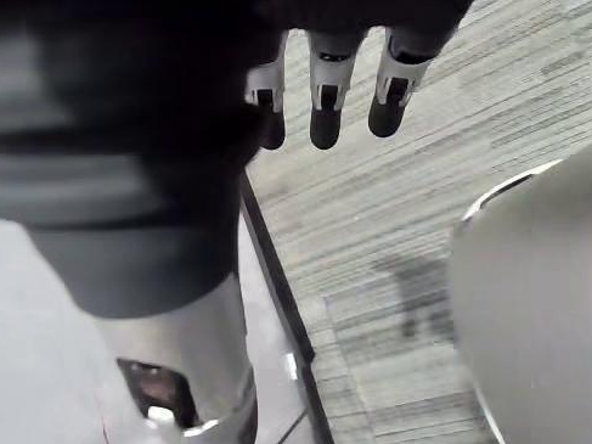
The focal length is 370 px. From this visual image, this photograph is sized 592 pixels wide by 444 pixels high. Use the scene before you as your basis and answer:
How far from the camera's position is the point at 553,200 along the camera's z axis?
10.6cm

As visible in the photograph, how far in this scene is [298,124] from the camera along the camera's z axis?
0.68 metres

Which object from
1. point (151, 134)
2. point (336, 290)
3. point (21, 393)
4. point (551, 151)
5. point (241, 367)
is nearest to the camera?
point (151, 134)

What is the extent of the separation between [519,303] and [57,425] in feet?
1.06

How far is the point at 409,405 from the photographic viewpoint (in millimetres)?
588

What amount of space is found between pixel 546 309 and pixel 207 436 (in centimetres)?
8.8

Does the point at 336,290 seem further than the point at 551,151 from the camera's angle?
Yes

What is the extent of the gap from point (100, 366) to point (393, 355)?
17.48 inches

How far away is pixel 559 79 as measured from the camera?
0.52 meters

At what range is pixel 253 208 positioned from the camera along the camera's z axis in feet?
2.27

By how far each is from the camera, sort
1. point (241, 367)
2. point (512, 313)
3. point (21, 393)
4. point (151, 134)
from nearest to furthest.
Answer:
point (151, 134) < point (241, 367) < point (512, 313) < point (21, 393)

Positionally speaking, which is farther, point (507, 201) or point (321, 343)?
point (321, 343)

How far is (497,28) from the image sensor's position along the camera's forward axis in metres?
0.55

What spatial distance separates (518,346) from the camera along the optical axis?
10.0cm

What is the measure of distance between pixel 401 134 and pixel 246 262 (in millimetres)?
329

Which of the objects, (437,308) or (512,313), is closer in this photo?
(512,313)

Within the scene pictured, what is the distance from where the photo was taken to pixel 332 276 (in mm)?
644

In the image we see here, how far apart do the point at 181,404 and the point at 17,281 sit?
11.72 inches

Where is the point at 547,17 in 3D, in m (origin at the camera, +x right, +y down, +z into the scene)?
(0.356, -0.289, 0.526)

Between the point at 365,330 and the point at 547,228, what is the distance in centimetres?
54.8

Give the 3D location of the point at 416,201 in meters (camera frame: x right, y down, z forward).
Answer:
(0.191, -0.033, 0.590)

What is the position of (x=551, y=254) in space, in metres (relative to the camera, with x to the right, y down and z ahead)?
(0.067, 0.009, 0.098)

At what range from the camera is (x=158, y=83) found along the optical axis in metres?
0.04
